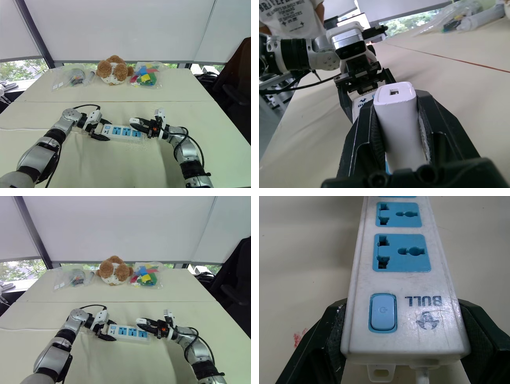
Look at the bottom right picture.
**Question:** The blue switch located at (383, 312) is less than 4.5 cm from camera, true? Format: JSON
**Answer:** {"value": false}

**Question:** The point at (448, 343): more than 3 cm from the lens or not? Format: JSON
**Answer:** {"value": true}

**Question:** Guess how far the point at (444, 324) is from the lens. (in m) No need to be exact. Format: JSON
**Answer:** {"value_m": 0.07}

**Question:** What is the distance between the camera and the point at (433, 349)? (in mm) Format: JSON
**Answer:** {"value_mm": 64}

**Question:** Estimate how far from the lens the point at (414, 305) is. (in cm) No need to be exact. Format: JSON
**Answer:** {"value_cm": 7}

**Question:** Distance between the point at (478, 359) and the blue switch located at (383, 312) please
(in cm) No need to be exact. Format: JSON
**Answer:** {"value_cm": 4}

